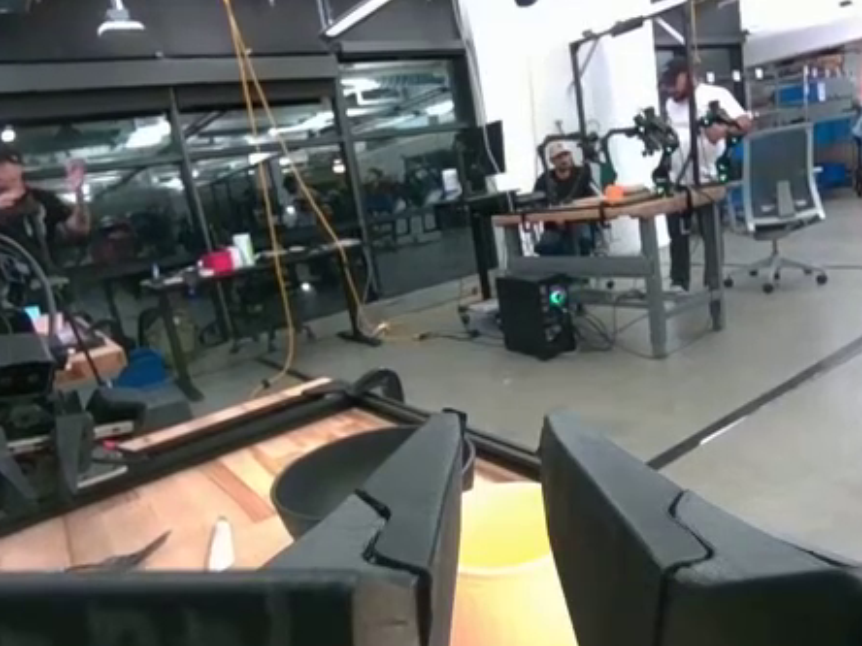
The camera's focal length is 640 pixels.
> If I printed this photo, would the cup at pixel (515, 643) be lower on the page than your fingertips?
yes
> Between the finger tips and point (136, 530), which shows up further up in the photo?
the finger tips
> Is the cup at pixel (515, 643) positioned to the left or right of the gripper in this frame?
right
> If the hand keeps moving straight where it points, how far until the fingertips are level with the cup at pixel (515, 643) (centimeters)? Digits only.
13.0
